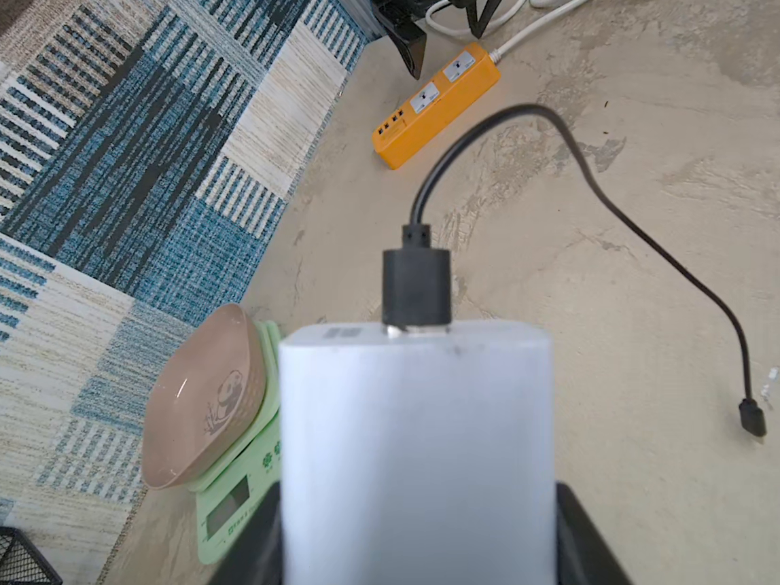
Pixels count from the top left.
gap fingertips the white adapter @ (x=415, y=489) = 25 millimeters.
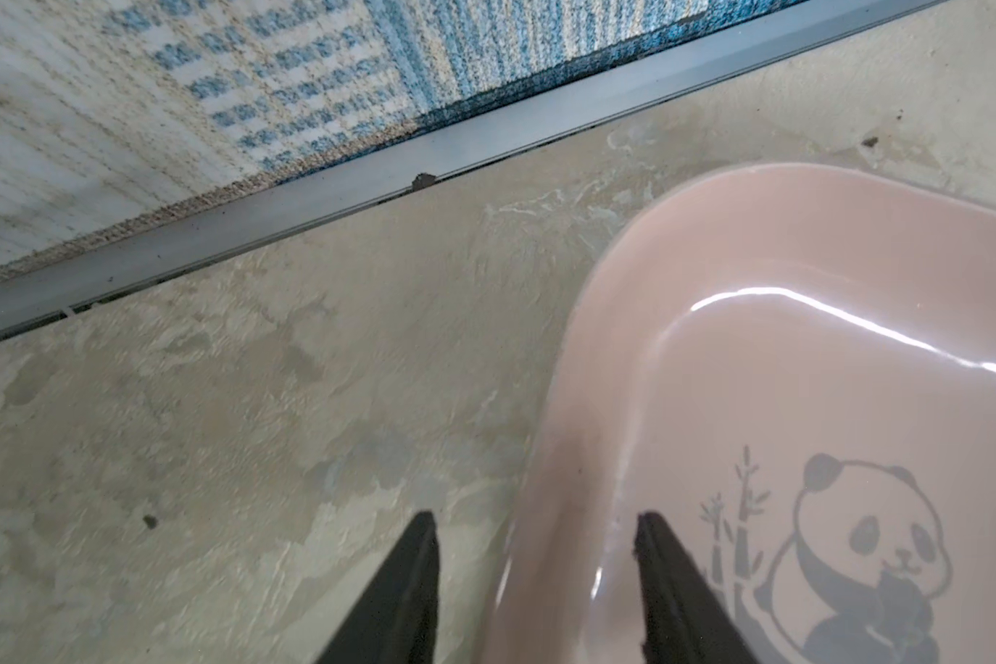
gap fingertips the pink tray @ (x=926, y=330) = 110 millimeters.
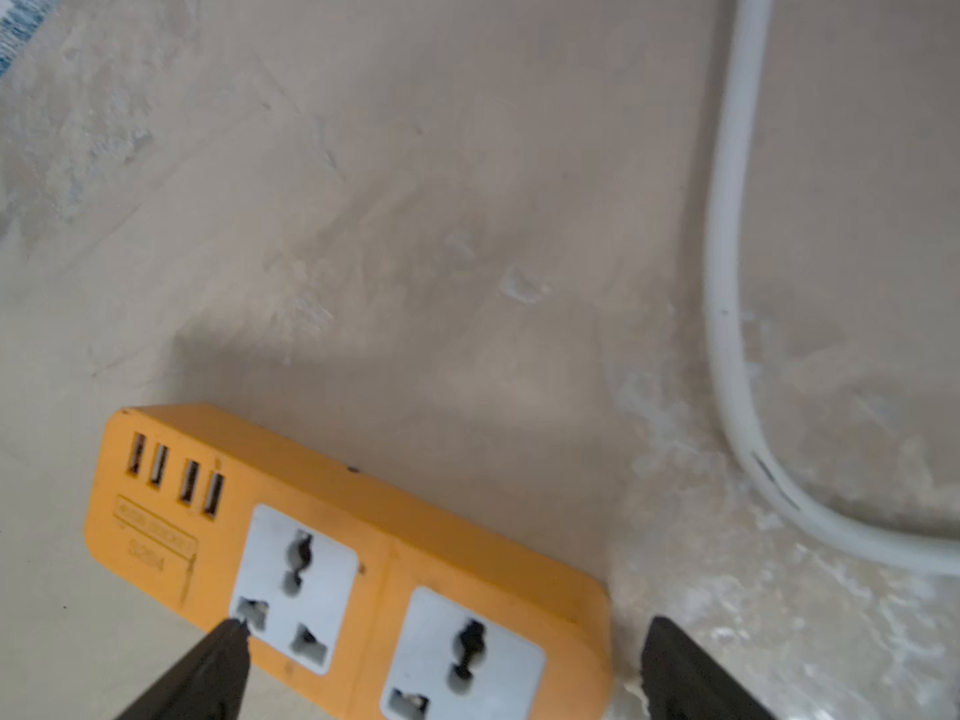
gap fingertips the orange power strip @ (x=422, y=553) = 23 millimeters.
